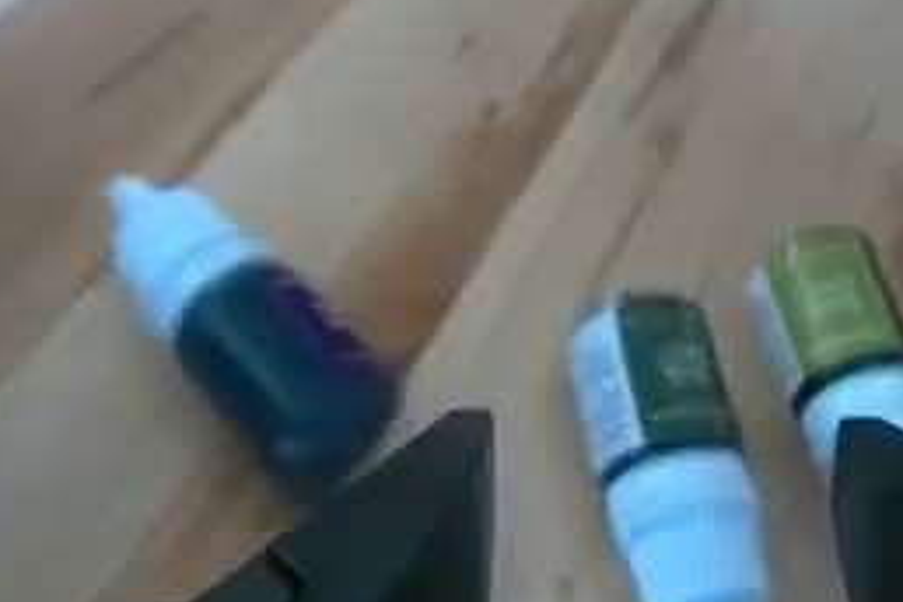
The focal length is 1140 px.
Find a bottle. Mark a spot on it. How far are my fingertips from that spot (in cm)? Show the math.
Where the fingertips would meet: pixel (688, 474), depth ~ 11.0 cm
Bottle: pixel (274, 358), depth ~ 13.6 cm
Forward = object depth - fingertip depth = 13.6 - 11.0 = 2.6 cm
Right of the fingertips ~ -4.7 cm
Down from the fingertips ~ -0.9 cm
Total distance = sqrt(forward**2 + right**2 + down**2) = sqrt(2.6**2 + (-4.7)**2 + (-0.9)**2) = 5.4 cm
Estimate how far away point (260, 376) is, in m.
0.136
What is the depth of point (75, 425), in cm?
14.2
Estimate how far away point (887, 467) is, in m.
0.094
